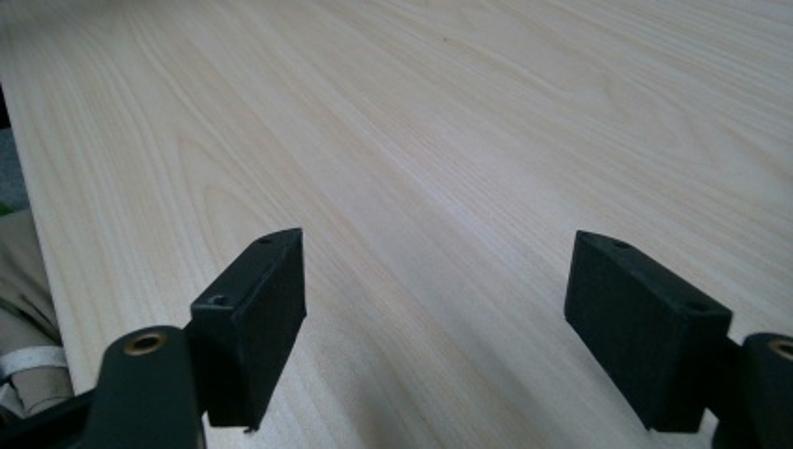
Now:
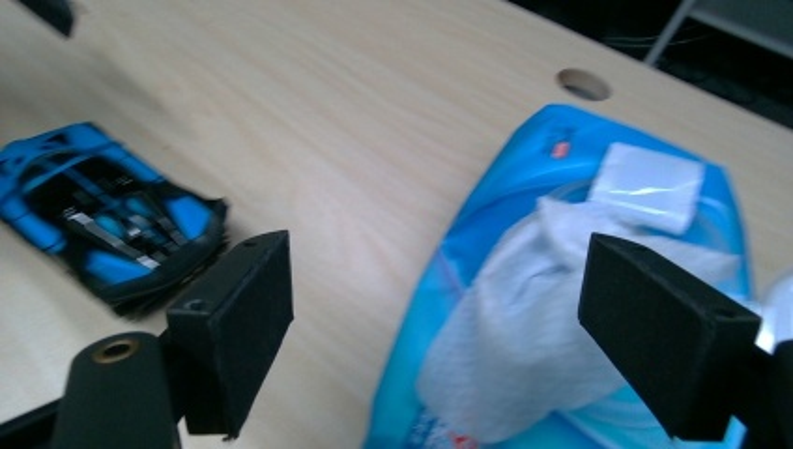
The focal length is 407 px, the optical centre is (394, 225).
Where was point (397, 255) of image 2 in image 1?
[783, 155]
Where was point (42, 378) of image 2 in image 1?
[367, 250]
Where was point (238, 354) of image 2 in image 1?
on the gripper
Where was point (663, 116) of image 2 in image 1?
out of view
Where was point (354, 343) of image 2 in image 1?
[756, 257]
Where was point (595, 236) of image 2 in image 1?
on the gripper
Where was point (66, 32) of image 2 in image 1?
out of view
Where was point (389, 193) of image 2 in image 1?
[742, 84]
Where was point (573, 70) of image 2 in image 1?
out of view
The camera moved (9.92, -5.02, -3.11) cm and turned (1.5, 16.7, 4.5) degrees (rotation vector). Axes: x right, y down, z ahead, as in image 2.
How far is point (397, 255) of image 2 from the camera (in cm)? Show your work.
Match in image 1: (783, 155)
Lens distortion: small
Without the rotation = (783, 155) rotated by (-1.5, -16.7, -4.5) degrees = (596, 158)
Disparity in x = 596 - 397 = 199 px
Pixels from centre = 596 - 394 = 202 px
Depth = (focal length · move right - pixels from centre · move ahead) / disparity = (407 · 9.92 - 202 · (-3.11)) / 199 = (4037.44 - (-628.22)) / 199 = 4665.66 / 199 = 23.4 cm
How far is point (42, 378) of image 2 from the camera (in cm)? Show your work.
Match in image 1: (367, 250)
Lens distortion: small
Without the rotation = (367, 250) rotated by (-1.5, -16.7, -4.5) degrees = (245, 270)
Disparity in x = 245 - 42 = 203 px
Pixels from centre = 245 - 394 = -149 px
Depth = (focal length · move right - pixels from centre · move ahead) / disparity = (407 · 9.92 - (-149) · (-3.11)) / 203 = (4037.44 - 463.39) / 203 = 3574.05 / 203 = 17.6 cm
